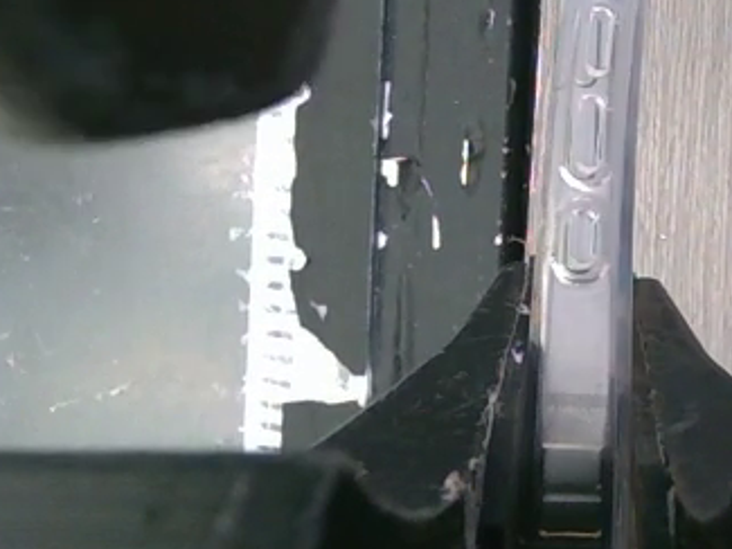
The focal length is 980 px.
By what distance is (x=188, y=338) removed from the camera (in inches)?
19.63

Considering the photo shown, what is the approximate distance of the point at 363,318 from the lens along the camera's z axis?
1.441ft

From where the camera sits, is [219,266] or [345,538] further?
[219,266]

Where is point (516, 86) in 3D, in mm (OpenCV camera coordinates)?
(61, -76, 391)

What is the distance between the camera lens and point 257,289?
47.2cm

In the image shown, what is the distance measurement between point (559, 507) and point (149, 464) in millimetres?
63

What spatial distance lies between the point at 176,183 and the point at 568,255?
409 millimetres

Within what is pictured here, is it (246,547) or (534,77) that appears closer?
(246,547)

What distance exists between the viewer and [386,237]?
16.96 inches

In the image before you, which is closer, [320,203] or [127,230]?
[320,203]

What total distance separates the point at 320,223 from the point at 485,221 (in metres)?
0.081

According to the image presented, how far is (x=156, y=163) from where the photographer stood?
501 mm

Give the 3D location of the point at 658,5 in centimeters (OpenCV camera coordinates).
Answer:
(11.0, -10.3, 35.2)

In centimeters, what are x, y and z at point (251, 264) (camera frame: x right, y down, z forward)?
(-5.0, -0.6, 47.3)

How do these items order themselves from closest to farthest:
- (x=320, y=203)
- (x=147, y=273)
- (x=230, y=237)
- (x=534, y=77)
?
(x=534, y=77) → (x=320, y=203) → (x=230, y=237) → (x=147, y=273)

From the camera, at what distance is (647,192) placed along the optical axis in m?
0.362

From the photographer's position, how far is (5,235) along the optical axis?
0.566 m

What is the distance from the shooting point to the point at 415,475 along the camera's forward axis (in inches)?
3.07

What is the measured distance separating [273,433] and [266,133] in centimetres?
13.6

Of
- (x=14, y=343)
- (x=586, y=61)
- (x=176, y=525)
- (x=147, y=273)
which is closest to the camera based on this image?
(x=176, y=525)

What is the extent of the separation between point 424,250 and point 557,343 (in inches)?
12.67

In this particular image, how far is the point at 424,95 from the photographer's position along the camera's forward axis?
41.4 cm

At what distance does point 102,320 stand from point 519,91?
25.2 cm
